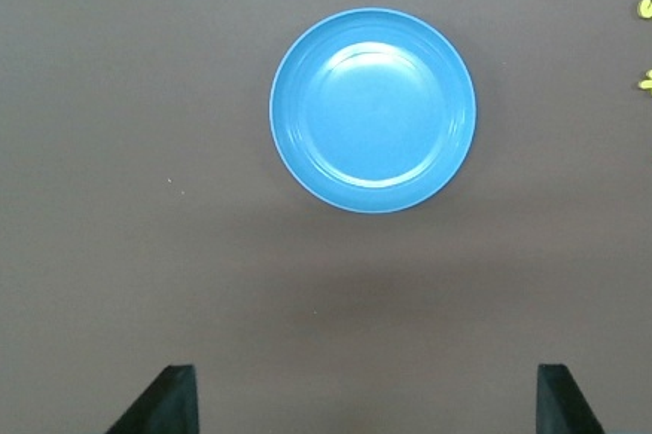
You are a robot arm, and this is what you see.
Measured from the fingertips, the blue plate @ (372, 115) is 42.2 centimetres away.
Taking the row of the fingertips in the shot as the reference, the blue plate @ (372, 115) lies above it.
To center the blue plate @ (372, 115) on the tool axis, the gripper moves 2.2 centimetres left and 7.0 centimetres up.
